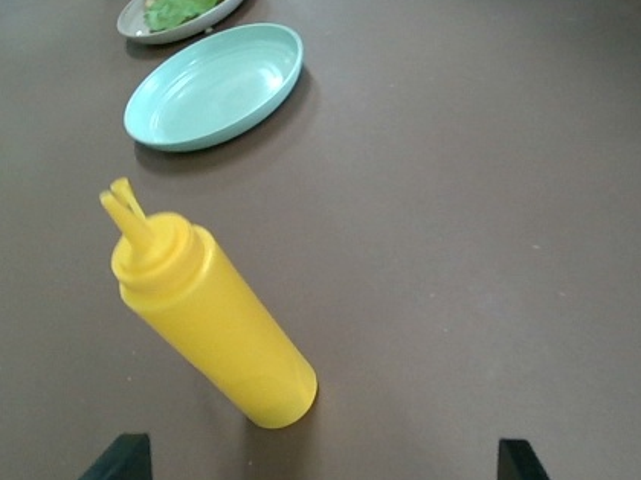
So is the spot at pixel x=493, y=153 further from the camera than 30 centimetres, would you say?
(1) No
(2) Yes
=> 2
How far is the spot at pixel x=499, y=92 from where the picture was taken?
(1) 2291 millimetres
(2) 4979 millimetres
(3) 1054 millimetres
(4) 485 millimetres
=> 4
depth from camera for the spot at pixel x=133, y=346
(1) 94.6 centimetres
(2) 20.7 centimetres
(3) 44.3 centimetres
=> 3
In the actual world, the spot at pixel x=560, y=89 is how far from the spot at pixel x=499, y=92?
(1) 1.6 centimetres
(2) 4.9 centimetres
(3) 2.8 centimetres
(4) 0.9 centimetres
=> 2
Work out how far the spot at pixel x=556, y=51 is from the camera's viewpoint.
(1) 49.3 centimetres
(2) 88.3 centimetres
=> 1
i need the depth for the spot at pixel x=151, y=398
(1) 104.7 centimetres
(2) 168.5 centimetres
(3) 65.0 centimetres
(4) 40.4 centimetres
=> 4
